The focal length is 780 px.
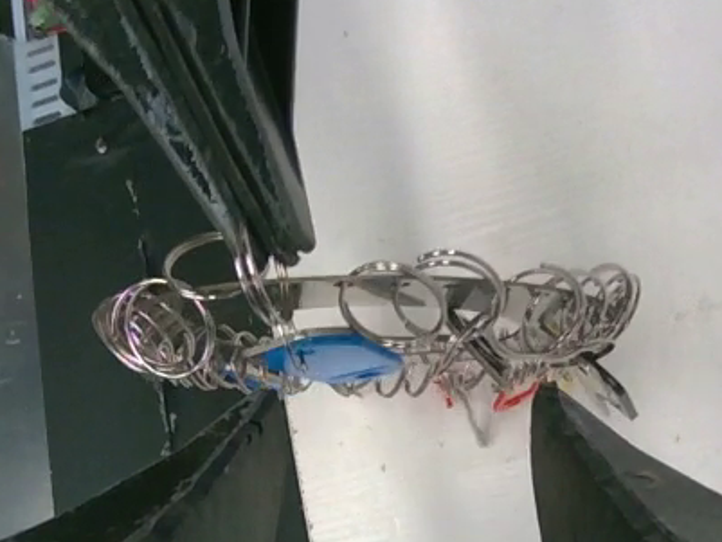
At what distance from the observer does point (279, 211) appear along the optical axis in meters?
0.15

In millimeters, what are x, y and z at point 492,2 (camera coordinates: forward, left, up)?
(408, -69, 139)

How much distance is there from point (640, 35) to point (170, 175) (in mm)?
253

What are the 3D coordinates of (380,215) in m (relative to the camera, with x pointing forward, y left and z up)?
(0.391, -0.011, 0.027)

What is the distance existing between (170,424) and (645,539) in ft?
1.12

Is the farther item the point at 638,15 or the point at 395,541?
the point at 638,15

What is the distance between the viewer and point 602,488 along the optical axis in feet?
0.30

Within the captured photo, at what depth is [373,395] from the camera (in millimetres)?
367

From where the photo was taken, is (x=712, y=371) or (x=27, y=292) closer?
(x=712, y=371)

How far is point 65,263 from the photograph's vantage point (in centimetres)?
42.9

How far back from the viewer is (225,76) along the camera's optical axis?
0.14 metres

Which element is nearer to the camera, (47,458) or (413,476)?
(413,476)

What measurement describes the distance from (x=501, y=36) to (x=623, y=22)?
0.201 ft

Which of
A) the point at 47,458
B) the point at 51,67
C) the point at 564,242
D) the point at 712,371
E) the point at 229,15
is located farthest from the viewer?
the point at 51,67

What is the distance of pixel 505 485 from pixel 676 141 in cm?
18.1

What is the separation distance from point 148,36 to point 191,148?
0.02 metres

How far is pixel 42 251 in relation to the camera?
434 millimetres

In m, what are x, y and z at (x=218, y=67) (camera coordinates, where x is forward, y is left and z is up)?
(0.137, 0.024, 0.035)

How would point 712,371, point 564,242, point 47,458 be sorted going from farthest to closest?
point 47,458, point 564,242, point 712,371

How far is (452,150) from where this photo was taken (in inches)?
15.38

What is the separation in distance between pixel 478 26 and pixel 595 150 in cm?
9.2

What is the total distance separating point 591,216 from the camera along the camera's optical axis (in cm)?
36.4

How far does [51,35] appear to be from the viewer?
1.561 feet
